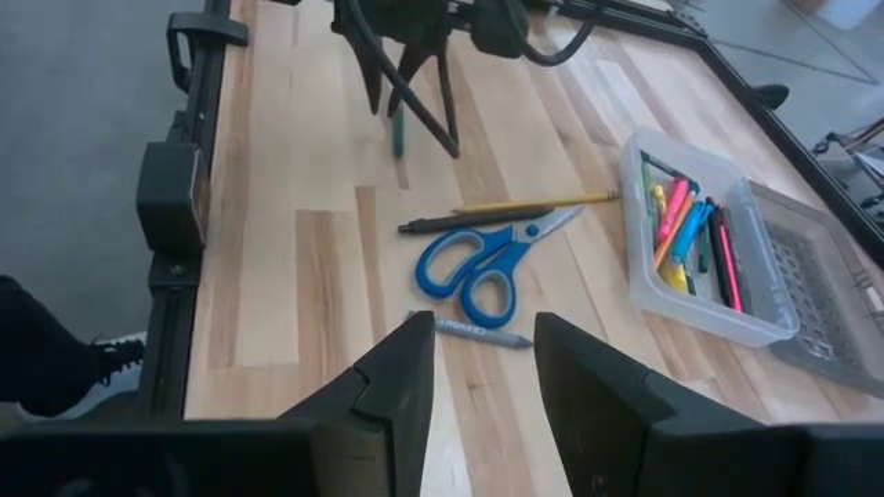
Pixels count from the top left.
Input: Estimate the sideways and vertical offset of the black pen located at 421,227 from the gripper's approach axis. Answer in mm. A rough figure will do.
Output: left: 27 mm, down: 44 mm
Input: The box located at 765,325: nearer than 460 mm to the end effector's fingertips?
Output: yes
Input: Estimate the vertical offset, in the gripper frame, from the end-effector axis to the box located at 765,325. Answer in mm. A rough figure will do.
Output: down: 117 mm
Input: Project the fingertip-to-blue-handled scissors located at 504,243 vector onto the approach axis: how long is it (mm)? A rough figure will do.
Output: 228 mm
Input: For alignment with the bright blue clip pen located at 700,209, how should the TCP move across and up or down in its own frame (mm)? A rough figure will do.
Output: right: 245 mm, down: 61 mm
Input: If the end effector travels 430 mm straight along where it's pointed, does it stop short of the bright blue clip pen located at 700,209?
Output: no
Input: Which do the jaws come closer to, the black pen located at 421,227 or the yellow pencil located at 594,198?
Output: the black pen
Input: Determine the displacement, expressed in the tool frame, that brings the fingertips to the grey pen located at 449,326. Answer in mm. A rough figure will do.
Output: left: 7 mm, down: 93 mm, forward: 160 mm
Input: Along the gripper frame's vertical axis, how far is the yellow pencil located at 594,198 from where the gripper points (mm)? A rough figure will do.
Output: down: 47 mm
